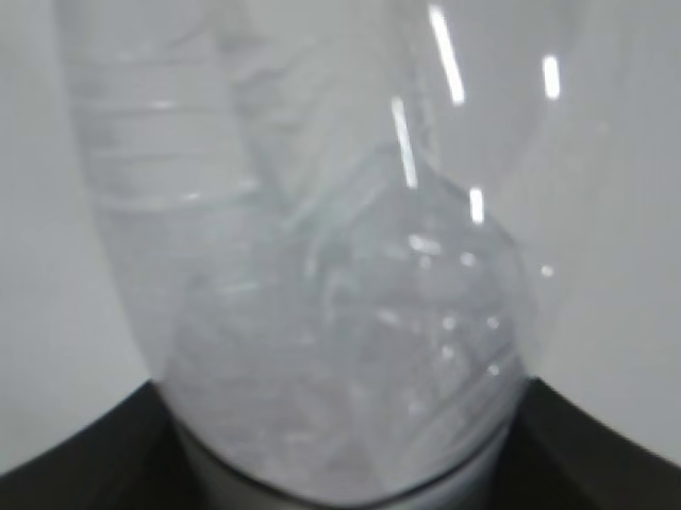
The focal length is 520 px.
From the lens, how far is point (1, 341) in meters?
0.271

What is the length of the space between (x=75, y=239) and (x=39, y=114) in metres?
0.076

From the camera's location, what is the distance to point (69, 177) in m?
0.324

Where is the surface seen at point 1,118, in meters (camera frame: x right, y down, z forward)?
(-0.183, -0.063, 0.282)

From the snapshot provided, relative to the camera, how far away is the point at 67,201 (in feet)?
1.054

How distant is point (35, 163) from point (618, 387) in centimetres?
38.6

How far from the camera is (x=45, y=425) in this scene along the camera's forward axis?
0.292 m

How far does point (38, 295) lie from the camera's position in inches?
11.63

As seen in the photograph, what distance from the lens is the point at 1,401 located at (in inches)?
10.54

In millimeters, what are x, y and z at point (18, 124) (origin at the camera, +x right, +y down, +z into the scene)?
(-180, -62, 292)

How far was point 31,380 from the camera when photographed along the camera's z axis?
28.6 centimetres

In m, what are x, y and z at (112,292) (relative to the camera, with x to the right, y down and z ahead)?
(-0.154, 0.038, 0.350)

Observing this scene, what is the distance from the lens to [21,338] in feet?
0.927

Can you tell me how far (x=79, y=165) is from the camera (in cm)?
32.4
